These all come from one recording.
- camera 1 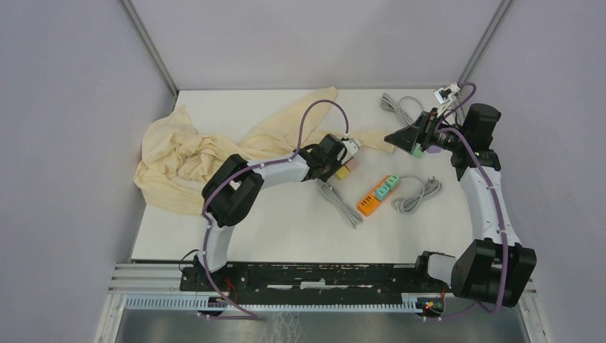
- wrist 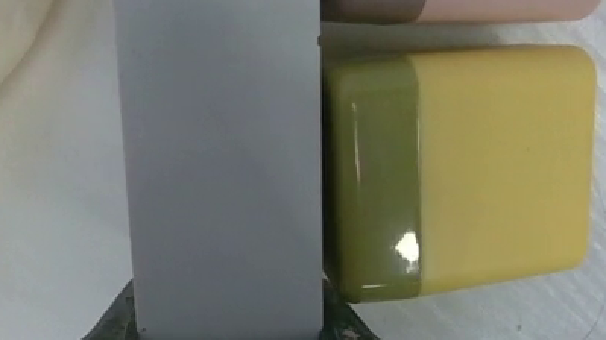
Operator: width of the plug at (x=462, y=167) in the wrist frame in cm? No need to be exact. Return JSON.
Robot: {"value_cm": 5}
